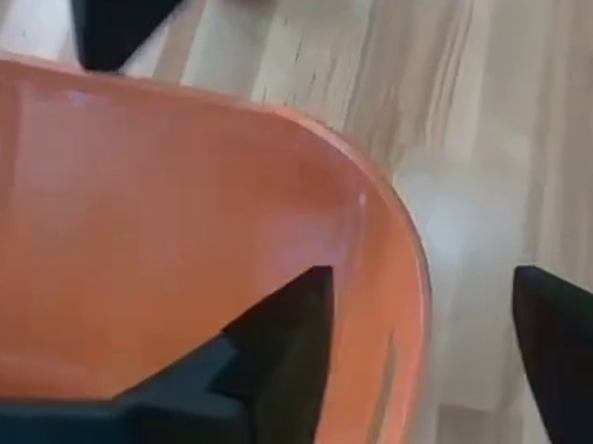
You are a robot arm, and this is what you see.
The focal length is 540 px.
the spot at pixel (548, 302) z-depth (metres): 0.08
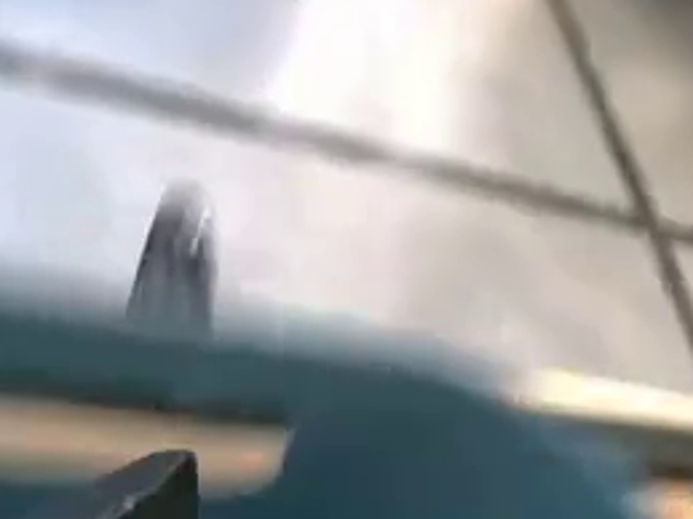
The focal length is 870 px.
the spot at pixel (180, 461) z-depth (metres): 0.10
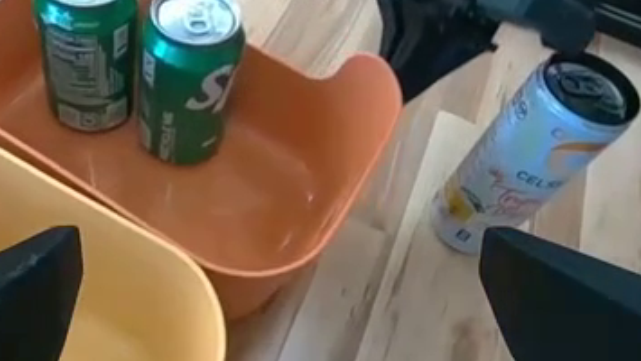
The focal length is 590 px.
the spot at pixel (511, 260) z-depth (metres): 0.10
